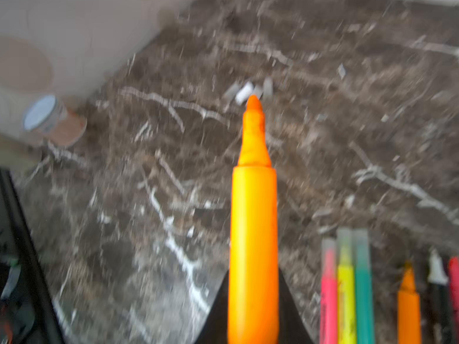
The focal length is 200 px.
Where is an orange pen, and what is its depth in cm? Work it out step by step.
Pixel: (252, 223)
Edges: (230, 219), (277, 219)
Size in pixels = 277 - 230 = 47 px
Actual size ≈ 1.5 cm
Depth = focal length · actual size / size in pixels = 200 · 1.5 / 47 = 6.4 cm
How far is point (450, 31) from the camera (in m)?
0.300
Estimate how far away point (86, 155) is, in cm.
38.4
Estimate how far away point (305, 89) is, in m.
0.320
